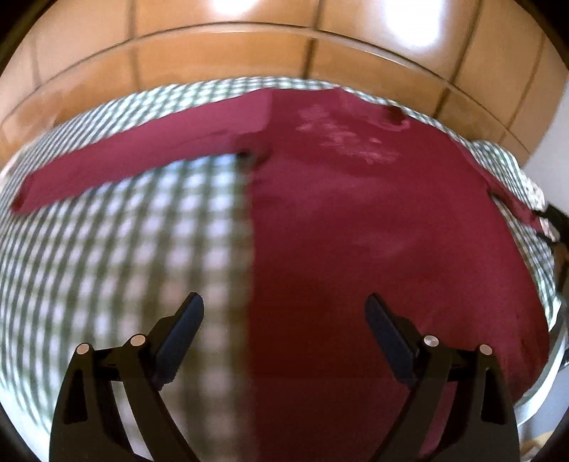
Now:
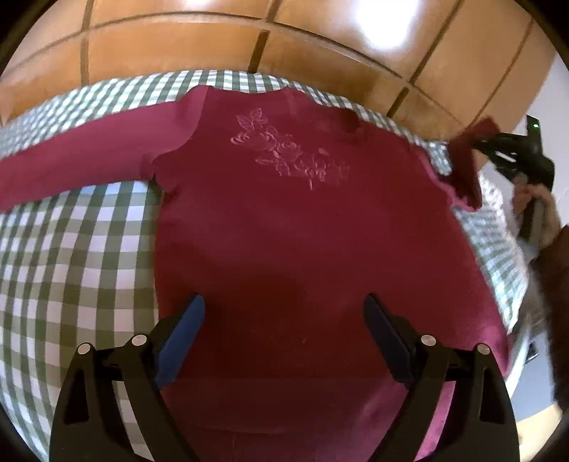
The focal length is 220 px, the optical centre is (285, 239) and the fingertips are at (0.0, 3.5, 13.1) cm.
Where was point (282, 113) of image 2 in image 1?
[337, 108]
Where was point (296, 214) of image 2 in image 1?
[357, 185]
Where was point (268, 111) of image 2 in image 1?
[325, 106]
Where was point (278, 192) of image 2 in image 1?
[341, 168]
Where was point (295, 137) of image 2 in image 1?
[350, 128]
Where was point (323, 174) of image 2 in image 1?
[377, 157]
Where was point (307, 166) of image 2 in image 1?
[363, 150]
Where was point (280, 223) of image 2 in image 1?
[344, 190]
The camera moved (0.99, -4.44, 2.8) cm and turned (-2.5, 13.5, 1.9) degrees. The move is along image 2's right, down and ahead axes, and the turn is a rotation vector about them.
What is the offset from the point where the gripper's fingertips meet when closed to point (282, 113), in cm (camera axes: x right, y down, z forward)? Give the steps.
Same point in image 1: (337, 108)
Lens distortion: too large to triangulate
Depth ≈ 27.2 cm
Right of the camera ≈ -0.5 cm
Down from the camera ≈ -17.7 cm
Offset = (right, down, depth) − fingertips = (-0.5, -17.7, 27.2) − (0.0, 3.5, 13.1) = (-0.5, -21.2, 14.1) cm
Would the fingertips close on that exact spot? no
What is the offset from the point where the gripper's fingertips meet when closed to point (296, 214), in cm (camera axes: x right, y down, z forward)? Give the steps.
Same point in image 1: (357, 185)
Lens distortion: too large to triangulate
Depth ≈ 18.4 cm
Right of the camera = (x − centre x) × depth / focal length = (296 − 285) × 18.4 / 220 = 0.9 cm
Down from the camera = (y − centre y) × depth / focal length = (214 − 239) × 18.4 / 220 = -2.1 cm
Offset = (right, down, depth) − fingertips = (0.9, -2.1, 18.4) − (0.0, 3.5, 13.1) = (0.9, -5.6, 5.3) cm
Would the fingertips close on that exact spot? no
